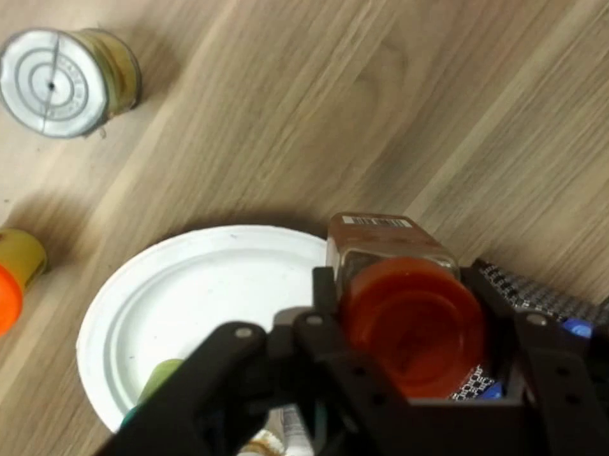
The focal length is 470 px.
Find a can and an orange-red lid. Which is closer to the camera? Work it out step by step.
Can: at (67, 80), depth ≈ 19.6 cm
Orange-red lid: at (413, 322), depth ≈ 13.7 cm
Compare the depths: 13.7 < 19.6
Closer: orange-red lid
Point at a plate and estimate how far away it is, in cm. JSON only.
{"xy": [223, 274], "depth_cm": 30.8}
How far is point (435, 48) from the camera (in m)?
0.264
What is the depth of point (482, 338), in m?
0.138
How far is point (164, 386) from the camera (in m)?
0.098
